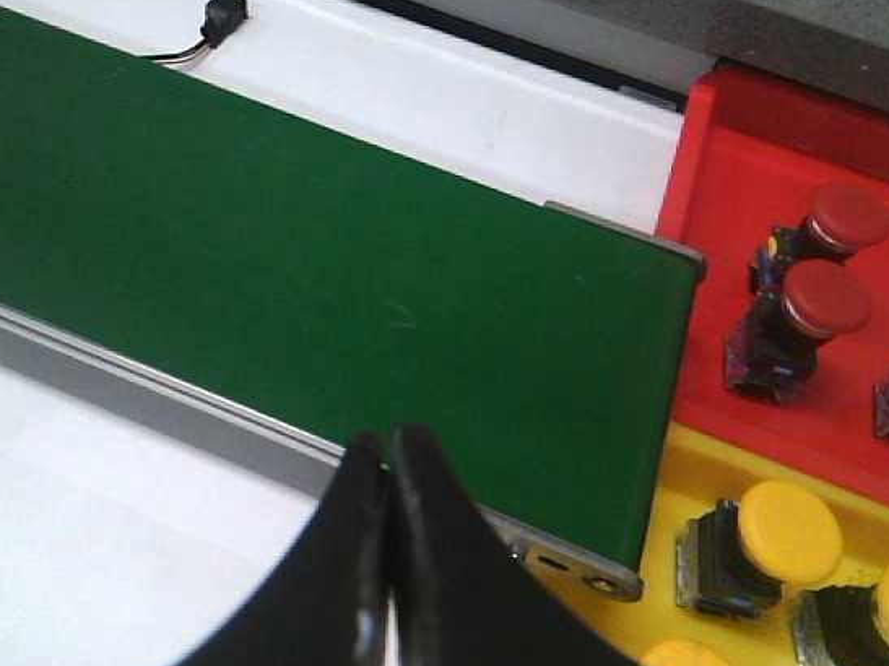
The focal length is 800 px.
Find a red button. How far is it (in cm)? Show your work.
Pixel: (824, 296)
Edge pixels: (785, 298), (870, 298)
Span in pixels = 870 - 785 = 85 px
Actual span: about 3.7 cm
Distance from the camera = focal length * actual span / span in pixels = 800 * 3.7 / 85 = 34.8 cm
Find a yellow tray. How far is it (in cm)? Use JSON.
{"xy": [706, 470], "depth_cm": 36.7}
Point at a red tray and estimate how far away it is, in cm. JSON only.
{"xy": [764, 138], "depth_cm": 50.5}
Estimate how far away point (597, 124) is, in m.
0.51
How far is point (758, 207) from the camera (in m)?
0.48
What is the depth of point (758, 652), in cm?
34.6
